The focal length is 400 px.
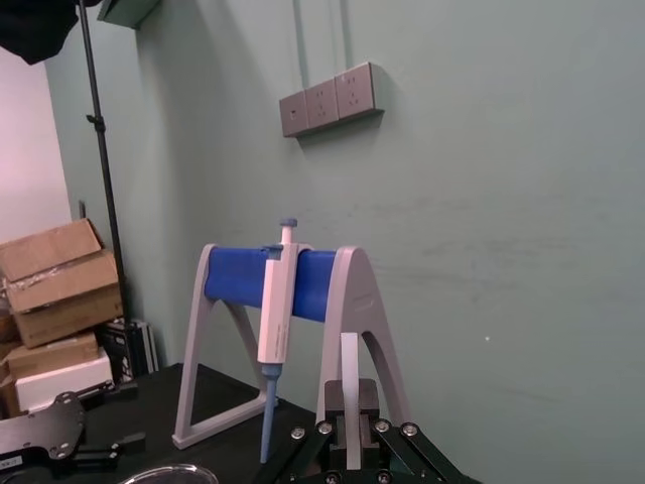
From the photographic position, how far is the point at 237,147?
3.636ft

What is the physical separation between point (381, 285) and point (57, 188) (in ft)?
7.767

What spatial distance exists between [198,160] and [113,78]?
75.3cm

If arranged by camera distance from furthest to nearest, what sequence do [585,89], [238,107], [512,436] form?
[238,107] → [512,436] → [585,89]

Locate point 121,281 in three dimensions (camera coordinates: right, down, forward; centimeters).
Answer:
(-60.0, 9.8, 115.6)

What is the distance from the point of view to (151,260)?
163.8 cm

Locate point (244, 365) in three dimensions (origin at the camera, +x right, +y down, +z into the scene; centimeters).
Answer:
(-25.4, 36.3, 122.7)

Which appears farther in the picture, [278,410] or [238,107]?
[238,107]

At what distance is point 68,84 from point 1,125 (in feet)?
1.581

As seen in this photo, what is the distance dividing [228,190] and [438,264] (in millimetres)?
693

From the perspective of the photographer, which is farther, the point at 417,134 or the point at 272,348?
the point at 417,134

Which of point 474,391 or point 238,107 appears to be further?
point 238,107

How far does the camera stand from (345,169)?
2.799 ft

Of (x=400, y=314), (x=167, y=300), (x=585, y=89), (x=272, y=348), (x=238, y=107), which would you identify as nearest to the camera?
(x=272, y=348)

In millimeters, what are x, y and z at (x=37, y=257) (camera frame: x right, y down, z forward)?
(-1162, 37, 1582)

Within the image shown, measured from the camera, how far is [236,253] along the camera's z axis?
0.514 m

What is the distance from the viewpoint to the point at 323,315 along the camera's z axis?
382 millimetres

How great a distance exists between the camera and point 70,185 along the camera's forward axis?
2346 millimetres

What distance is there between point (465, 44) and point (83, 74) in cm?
197.7

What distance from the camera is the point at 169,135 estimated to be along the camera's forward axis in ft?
4.501

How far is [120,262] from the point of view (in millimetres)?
1145

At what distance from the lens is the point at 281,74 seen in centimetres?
94.4

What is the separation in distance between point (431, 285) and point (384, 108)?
35.1cm
